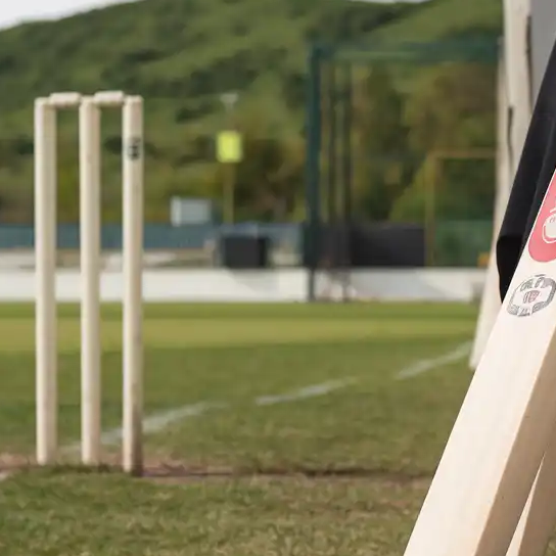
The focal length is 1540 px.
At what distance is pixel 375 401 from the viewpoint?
342 inches

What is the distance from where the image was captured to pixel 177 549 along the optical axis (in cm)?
408

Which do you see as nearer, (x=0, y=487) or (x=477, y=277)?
(x=0, y=487)

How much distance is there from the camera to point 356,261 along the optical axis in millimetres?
35166

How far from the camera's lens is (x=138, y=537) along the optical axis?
4246mm

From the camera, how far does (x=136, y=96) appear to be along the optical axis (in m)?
5.16

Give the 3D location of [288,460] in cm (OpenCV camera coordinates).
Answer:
(4, 70, 595)

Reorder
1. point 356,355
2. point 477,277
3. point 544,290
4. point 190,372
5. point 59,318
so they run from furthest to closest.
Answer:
point 477,277 > point 59,318 > point 356,355 > point 190,372 > point 544,290

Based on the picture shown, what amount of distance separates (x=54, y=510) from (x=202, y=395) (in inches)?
173

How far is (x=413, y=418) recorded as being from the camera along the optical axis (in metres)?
7.62

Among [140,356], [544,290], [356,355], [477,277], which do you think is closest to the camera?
[544,290]

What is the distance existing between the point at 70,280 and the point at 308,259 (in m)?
6.07

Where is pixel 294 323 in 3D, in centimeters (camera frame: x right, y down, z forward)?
(22, 59, 2016)

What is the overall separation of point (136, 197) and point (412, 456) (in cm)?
165

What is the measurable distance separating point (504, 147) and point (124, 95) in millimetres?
5626

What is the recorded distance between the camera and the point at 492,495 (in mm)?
2226

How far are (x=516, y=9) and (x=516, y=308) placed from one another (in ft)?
19.1

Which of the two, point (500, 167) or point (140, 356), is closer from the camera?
point (140, 356)

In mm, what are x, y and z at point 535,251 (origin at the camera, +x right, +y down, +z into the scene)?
(404, -41, 2409)

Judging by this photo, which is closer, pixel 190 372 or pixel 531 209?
pixel 531 209

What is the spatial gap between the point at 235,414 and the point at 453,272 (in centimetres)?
2684

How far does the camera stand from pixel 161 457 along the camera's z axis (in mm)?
6020

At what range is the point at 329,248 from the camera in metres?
32.0
